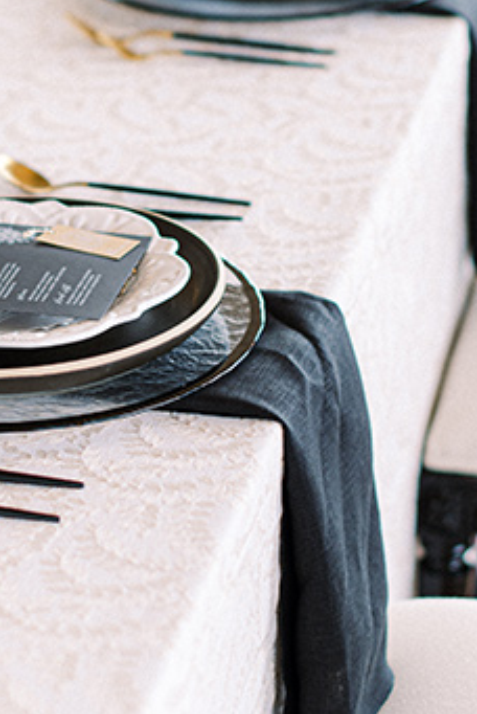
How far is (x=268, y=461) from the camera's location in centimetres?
101

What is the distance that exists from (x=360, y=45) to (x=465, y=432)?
0.36 m

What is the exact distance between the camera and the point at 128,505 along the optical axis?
0.95 m

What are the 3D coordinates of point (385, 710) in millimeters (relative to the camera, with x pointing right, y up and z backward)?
(97, -234, -1212)

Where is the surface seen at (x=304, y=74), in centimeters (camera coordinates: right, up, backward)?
(6, 24, -152)

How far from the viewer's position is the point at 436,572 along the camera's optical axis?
65.2 inches

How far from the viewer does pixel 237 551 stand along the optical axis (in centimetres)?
95

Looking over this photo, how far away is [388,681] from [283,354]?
0.86 feet

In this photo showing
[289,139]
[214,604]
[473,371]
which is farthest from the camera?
[473,371]

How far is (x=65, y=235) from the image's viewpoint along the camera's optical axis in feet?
3.70

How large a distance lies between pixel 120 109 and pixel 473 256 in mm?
503

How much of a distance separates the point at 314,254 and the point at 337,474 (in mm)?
169

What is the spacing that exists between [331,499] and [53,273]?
22cm

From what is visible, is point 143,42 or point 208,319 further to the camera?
point 143,42

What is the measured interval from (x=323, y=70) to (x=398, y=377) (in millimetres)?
275

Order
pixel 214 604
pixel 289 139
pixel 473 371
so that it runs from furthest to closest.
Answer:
pixel 473 371 > pixel 289 139 > pixel 214 604

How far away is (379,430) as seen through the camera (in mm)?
1388

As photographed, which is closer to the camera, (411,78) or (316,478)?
(316,478)

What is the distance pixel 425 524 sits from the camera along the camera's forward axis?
1618 millimetres

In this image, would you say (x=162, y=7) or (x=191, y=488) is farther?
(x=162, y=7)

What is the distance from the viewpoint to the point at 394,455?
1.47 meters

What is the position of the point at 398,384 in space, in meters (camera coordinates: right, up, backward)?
(0.13, -0.02, -1.47)

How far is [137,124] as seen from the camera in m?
1.42
